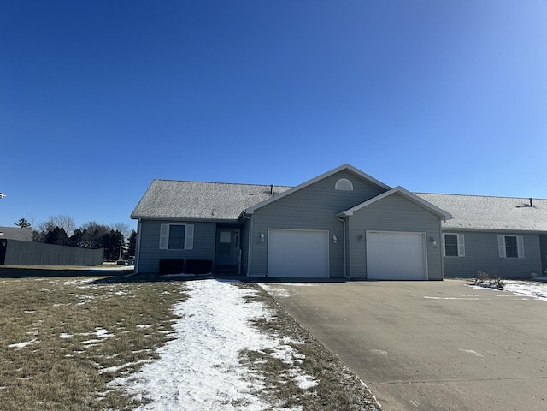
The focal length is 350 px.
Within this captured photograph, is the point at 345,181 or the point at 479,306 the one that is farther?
the point at 345,181

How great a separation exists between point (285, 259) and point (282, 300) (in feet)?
21.3

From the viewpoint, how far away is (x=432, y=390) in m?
3.81

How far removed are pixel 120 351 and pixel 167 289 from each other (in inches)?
249

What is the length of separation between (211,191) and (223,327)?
1539cm

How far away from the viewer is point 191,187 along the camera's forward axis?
2116 centimetres

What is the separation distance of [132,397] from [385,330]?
456 centimetres

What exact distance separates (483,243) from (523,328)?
14.0 m

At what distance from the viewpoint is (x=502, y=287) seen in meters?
13.3

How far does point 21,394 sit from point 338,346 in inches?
156

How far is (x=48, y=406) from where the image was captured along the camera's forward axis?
3205 millimetres

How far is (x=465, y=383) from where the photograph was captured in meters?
4.02

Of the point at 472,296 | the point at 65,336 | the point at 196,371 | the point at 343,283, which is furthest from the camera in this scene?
the point at 343,283

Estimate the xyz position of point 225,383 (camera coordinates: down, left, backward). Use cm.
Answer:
(193, 53, -381)

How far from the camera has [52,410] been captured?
312 centimetres

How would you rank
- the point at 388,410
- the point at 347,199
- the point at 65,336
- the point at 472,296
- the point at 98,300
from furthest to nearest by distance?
the point at 347,199 > the point at 472,296 > the point at 98,300 > the point at 65,336 > the point at 388,410

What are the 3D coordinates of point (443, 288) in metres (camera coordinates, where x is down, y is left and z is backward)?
(3.09, -6.35, -13.12)

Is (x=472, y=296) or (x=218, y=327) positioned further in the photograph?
(x=472, y=296)

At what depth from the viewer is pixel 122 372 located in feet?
13.4

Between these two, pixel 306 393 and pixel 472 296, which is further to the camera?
pixel 472 296

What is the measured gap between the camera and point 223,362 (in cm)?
447

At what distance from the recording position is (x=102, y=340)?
17.8ft

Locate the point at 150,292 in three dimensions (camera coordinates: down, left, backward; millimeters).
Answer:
(2578, 3645, -10414)
